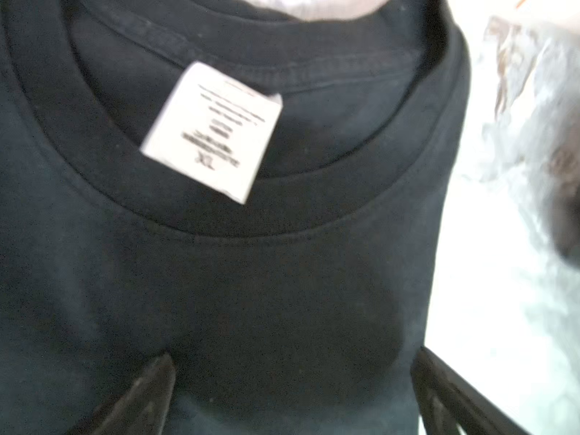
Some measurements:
1. Work out how far the black T-shirt near (252,282) is from the camera's viewpoint. Reply in plain English.
About 91 millimetres from the camera.
2. i need the depth for the white neck label near (215,131)
Reply in plain English.
Close to 83 millimetres.
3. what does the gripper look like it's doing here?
It seems to be handling a dark T-shirt, maybe to fold or pack it.
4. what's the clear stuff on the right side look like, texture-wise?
It looks crinkled and shiny, like clear plastic wrap.
5. What width must the gripper clear to close on the white neck label near (215,131)? Reply in plain English.
It's about 38 millimetres across.
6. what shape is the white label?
roughly rectangular
